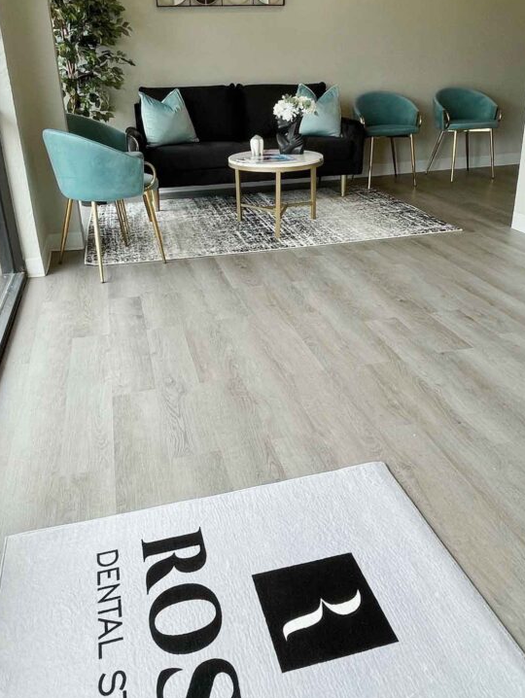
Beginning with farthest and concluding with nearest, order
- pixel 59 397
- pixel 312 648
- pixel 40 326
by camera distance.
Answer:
pixel 40 326, pixel 59 397, pixel 312 648

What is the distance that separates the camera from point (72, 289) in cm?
391

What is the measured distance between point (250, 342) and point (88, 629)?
1.72 meters

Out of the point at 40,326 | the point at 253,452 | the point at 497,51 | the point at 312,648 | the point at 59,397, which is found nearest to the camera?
the point at 312,648

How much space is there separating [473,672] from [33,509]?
1329 millimetres

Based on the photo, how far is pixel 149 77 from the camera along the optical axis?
588 centimetres

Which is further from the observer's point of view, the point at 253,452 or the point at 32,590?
the point at 253,452

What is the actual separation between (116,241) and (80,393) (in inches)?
87.7

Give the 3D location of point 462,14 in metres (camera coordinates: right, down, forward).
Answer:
(1.92, -3.21, 6.40)

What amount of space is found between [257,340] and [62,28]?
3.62 metres

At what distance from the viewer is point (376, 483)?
6.84 feet

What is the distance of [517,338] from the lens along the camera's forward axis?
10.1 feet

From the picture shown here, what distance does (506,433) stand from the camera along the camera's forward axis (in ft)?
7.65

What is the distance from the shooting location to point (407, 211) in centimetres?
531

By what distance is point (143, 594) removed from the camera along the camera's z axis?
169 cm

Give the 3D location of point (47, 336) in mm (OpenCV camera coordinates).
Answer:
(-1041, -57, 3278)

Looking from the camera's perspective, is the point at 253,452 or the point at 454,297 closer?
the point at 253,452

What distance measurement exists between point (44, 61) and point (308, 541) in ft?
11.9

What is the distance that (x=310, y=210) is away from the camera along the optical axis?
5289mm

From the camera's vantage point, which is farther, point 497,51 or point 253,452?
point 497,51

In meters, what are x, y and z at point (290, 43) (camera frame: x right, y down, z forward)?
(0.26, -2.77, 6.11)

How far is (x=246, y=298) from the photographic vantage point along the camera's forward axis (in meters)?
3.66

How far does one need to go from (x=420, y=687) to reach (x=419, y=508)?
0.63m
